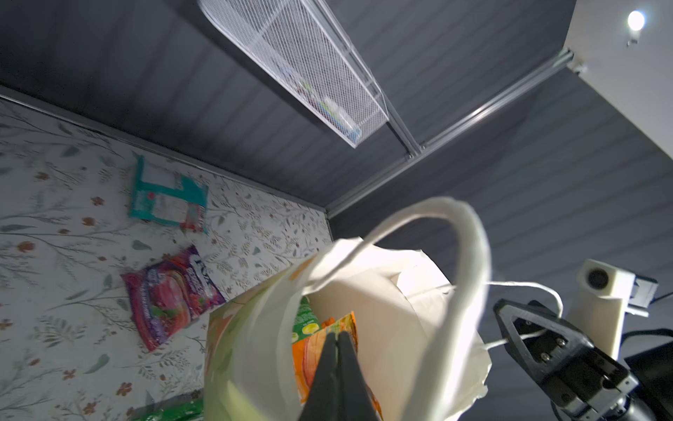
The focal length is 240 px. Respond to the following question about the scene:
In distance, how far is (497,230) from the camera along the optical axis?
2.386 ft

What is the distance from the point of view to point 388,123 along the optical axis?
0.752 m

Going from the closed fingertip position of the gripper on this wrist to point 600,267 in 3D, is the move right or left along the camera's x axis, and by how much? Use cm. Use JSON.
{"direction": "right", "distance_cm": 28.2}

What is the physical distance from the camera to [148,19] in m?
0.387

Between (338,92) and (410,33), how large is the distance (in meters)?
0.207

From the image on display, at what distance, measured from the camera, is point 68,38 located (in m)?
0.379

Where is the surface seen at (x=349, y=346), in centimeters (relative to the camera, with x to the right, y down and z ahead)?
(0.4, 4.5, 8.4)

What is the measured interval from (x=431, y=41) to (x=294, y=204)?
61.6 centimetres

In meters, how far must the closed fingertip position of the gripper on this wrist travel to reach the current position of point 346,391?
0.029

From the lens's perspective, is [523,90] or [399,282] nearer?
[399,282]

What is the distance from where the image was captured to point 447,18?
0.521 metres

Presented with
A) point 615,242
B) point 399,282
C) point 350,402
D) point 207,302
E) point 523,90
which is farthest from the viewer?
point 523,90

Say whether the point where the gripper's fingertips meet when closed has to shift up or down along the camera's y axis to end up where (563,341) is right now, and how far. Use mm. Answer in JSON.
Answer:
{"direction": "down", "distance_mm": 74}

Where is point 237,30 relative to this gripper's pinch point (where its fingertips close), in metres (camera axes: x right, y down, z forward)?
(-0.135, -0.281, 0.228)

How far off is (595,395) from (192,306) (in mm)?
551

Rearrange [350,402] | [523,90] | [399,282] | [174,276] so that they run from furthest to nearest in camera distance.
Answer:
[523,90] > [174,276] > [399,282] > [350,402]

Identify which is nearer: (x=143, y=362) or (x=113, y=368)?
(x=113, y=368)

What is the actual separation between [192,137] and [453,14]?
2.188ft

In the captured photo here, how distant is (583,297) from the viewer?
0.267 meters

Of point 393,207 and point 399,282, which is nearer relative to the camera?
point 399,282

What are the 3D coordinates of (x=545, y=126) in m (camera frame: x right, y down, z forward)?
(0.628, -0.239, 0.708)

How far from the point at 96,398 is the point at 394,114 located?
31.79 inches

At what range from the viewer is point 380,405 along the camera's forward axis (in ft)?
0.698

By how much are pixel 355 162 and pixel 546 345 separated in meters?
0.714

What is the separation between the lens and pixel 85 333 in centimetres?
33.7

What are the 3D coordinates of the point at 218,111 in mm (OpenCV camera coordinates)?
(-279, -220, 557)

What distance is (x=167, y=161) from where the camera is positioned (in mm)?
560
